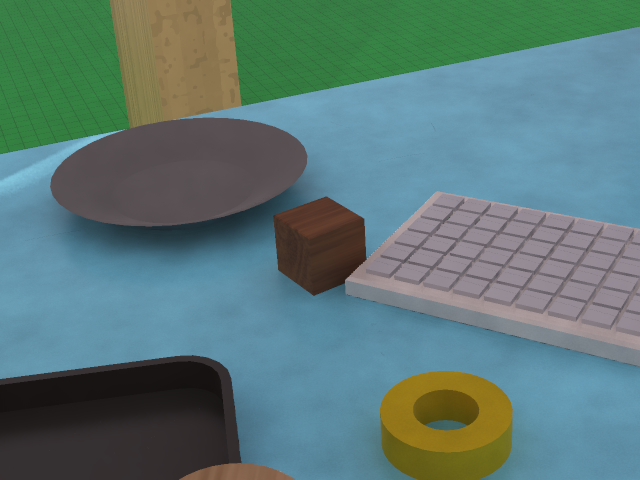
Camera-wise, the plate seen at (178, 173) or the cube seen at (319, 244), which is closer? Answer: the cube
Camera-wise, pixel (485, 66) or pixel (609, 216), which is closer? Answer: pixel (609, 216)
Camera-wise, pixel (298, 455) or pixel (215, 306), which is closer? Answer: pixel (298, 455)
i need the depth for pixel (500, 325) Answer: about 60.7 centimeters
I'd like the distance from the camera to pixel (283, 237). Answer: about 66.8 centimeters
